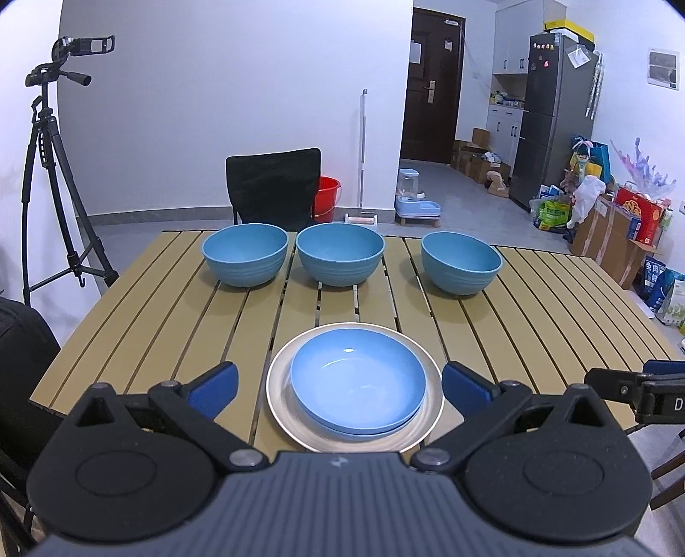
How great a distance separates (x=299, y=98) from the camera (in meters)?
1.60

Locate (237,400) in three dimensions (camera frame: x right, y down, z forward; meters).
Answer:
(-0.121, 0.131, 0.339)

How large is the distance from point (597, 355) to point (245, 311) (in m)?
0.59

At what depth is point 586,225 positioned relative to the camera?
1735mm

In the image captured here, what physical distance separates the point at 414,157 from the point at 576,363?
13.222 ft

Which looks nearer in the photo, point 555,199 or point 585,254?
point 585,254

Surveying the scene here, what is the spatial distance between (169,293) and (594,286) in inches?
35.65

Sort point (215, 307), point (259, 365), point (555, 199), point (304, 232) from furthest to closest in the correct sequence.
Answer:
point (555, 199) > point (304, 232) > point (215, 307) > point (259, 365)

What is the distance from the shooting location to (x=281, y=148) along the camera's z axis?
177.0 centimetres

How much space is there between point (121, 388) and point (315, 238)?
40.3 cm

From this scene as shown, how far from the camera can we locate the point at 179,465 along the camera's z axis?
0.05m

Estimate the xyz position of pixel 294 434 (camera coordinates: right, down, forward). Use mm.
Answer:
(-47, 142, 283)

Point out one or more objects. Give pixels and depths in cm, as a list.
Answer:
- slatted counter [535,308]: 51.5 cm
- white plate [281,411]: 31.1 cm
- blue plates [357,379]: 36.2 cm

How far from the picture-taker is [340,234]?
58.6 cm

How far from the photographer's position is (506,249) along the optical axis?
28.11 inches

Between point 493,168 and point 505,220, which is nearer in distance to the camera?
point 505,220

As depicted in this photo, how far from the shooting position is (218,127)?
5.495 feet

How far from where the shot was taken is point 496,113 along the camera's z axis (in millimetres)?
3326
